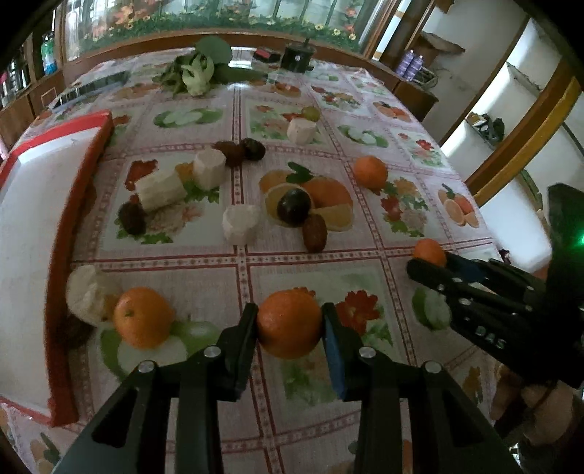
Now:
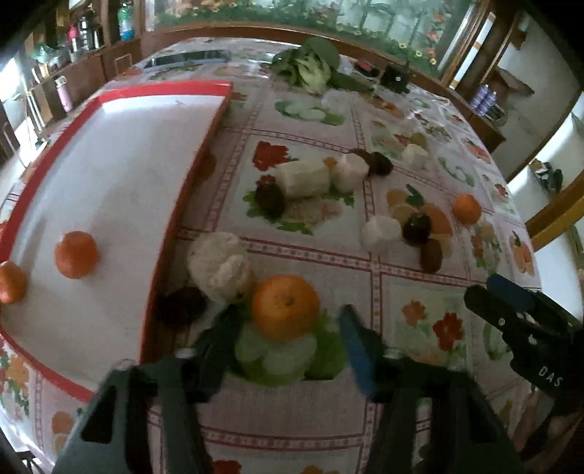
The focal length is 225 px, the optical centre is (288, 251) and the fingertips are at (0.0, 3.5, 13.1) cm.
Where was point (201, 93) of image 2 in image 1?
[82, 129]
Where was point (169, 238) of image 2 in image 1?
[54, 277]
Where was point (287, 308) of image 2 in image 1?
[128, 321]
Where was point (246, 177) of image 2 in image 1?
[119, 200]
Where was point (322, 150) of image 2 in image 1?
[192, 153]
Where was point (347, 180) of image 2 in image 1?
[202, 178]
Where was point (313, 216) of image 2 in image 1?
[174, 223]
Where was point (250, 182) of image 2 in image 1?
[121, 204]
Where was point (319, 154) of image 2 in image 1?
[185, 159]
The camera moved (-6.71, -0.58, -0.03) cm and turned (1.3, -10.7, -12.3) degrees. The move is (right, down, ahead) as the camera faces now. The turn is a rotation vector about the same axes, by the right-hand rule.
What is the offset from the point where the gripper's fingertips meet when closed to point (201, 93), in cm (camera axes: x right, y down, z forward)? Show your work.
Match in image 1: (82, 129)
Lens distortion: too large to triangulate
Estimated depth ≈ 19.4 cm
Right of the camera ≈ -9.8 cm
Down from the camera ≈ -17.8 cm
From the fingertips = (right, down, depth) − fingertips = (-9.8, -17.8, 19.4) − (0.0, 3.5, 13.1) = (-9.8, -21.3, 6.3) cm
Would the fingertips close on that exact spot? no
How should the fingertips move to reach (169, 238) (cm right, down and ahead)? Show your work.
Match in image 1: (54, 277)
Lens distortion: too large to triangulate
Estimated depth ≈ 11.2 cm
Right of the camera ≈ -6.6 cm
Down from the camera ≈ -0.7 cm
From the fingertips = (right, down, depth) − fingertips = (-6.6, -0.7, 11.2) − (0.0, 3.5, 13.1) = (-6.6, -4.2, -1.9) cm
Would the fingertips close on that exact spot? no
